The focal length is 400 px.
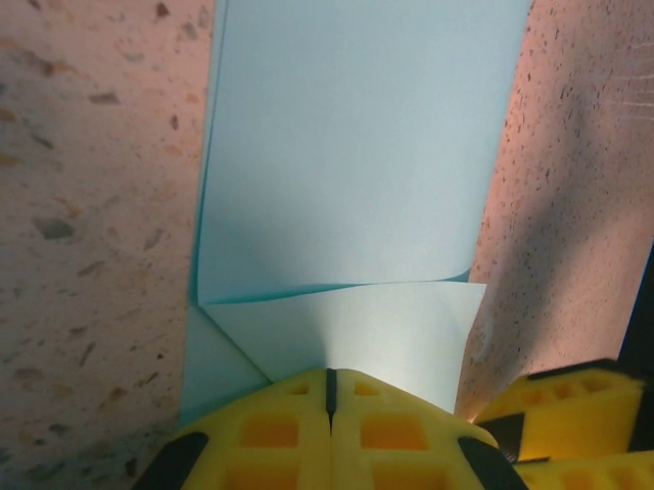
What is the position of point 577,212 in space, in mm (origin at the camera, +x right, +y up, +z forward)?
(134, 17, 210)

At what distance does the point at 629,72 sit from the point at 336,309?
23.1 cm

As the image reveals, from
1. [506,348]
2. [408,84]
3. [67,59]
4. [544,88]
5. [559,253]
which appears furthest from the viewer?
[559,253]

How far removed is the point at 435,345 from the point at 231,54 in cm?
10.7

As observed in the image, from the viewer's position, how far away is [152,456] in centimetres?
6.8

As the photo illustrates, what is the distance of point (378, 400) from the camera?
0.244 ft

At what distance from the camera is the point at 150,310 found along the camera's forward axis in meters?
0.061

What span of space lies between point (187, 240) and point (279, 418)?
0.114 feet

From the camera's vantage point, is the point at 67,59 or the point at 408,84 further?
the point at 408,84

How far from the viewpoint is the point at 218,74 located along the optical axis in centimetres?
6.0

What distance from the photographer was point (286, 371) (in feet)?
0.281

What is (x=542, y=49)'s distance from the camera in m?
0.133

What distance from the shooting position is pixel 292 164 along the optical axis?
2.89 inches

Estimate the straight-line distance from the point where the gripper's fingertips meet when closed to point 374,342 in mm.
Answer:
19

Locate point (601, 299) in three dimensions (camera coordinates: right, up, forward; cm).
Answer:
(22.2, -4.5, 31.9)

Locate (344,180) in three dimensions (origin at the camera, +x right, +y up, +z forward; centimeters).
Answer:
(0.4, 1.3, 8.3)

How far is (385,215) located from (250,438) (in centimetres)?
5.6

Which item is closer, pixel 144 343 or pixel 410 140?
pixel 144 343

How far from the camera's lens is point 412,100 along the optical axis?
0.303ft

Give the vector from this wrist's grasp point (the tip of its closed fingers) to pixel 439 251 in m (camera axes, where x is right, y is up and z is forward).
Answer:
(0.032, 0.032, 0.025)

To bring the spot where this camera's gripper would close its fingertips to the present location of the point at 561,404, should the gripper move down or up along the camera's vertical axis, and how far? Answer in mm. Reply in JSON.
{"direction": "down", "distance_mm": 25}

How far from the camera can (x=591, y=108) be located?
18.4cm

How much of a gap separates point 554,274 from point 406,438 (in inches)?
6.86

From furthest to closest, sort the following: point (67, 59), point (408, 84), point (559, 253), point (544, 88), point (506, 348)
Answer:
point (559, 253)
point (506, 348)
point (544, 88)
point (408, 84)
point (67, 59)

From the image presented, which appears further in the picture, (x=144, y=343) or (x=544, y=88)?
(x=544, y=88)

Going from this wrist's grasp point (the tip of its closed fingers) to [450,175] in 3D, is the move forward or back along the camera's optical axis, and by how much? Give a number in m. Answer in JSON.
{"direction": "forward", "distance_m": 0.019}
